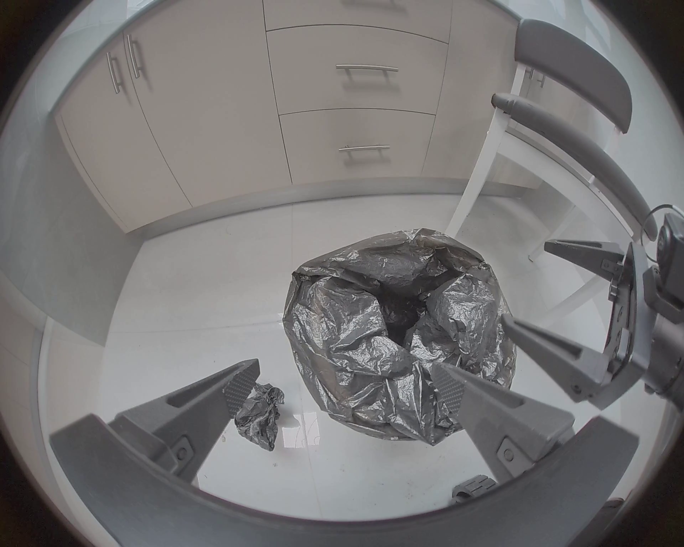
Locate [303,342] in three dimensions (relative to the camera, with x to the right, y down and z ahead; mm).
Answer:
(-34, 63, 157)

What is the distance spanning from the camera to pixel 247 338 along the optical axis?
15.63 inches

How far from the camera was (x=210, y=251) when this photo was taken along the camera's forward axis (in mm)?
552

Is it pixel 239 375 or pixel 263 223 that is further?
pixel 263 223

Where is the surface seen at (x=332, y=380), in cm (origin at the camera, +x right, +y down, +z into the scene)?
(-0.7, 8.8, 13.8)

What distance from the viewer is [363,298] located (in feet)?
0.60

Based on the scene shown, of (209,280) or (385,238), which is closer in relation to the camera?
(385,238)

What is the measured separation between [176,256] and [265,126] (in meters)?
0.56

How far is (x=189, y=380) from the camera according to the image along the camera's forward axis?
1.080 feet

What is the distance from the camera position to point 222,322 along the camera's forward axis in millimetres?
418

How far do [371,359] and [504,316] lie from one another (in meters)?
0.17

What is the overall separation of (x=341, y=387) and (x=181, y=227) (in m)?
0.91

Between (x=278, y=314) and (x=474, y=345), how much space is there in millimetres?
406

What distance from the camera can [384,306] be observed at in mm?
242

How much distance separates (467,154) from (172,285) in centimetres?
112.5

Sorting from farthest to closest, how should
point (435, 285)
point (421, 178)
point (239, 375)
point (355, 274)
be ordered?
point (421, 178) > point (435, 285) > point (355, 274) > point (239, 375)

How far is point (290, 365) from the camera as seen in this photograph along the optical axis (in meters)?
0.37

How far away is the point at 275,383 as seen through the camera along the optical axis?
344 millimetres

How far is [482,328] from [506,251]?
2.146ft

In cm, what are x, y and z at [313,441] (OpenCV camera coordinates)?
(-5.5, 33.1, 27.8)

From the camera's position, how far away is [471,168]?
22.37 inches

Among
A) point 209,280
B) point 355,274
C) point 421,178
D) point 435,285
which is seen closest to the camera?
point 355,274

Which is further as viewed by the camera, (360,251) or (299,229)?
(299,229)
